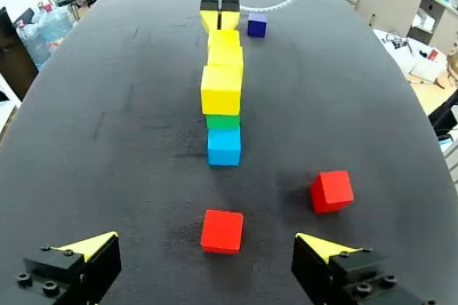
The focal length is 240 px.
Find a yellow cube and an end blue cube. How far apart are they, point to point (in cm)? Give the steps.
Yellow cube: pixel (221, 89), depth ≈ 17.8 cm
End blue cube: pixel (223, 141), depth ≈ 22.2 cm
Gap across the image ≈ 3.8 cm
Depth gap = 22.2 - 17.8 = 4.4 cm
Distance = √(gap across the image² + depth gap²) = √(3.8² + 4.4²) = 5.8 cm
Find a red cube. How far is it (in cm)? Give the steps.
Location: (223, 226)
Edge pixels: (202, 230), (242, 234)
Size in pixels = √((242 - 202)² + (234 - 230)²) = 40 px
Physical size ≈ 3.1 cm
Depth = focal length · physical size / size in pixels = 240 · 3.1 / 40 = 18.6 cm
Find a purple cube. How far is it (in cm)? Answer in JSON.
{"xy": [256, 21], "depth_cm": 34.3}
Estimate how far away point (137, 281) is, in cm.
18.4
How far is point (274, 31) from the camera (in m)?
0.379
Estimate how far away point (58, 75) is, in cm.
34.7
